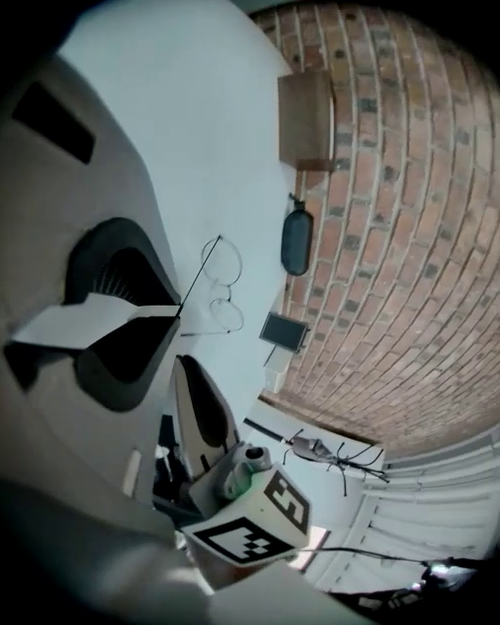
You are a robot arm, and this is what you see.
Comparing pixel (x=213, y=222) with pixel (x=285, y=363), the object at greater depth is pixel (x=285, y=363).
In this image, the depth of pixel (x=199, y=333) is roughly 21.2cm.
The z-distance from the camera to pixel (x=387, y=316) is 37.6cm.
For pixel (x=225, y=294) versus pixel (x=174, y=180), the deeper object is pixel (x=225, y=294).
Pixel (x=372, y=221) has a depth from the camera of 27.2cm.
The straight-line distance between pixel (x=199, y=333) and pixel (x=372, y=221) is 45.7cm.
